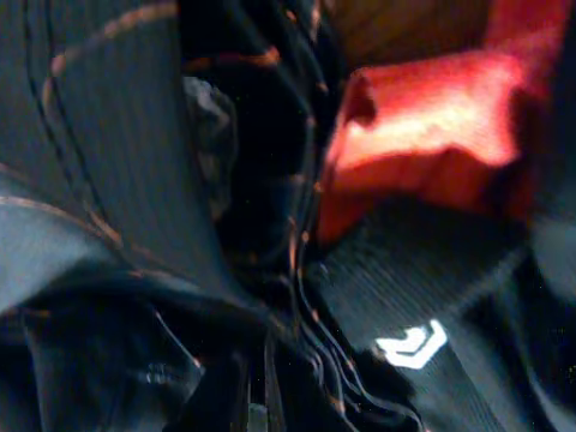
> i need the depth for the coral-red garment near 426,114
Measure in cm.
6.1 cm.
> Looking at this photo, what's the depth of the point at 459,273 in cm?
6.5 cm.
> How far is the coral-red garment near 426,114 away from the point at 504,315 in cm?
3.8 cm.
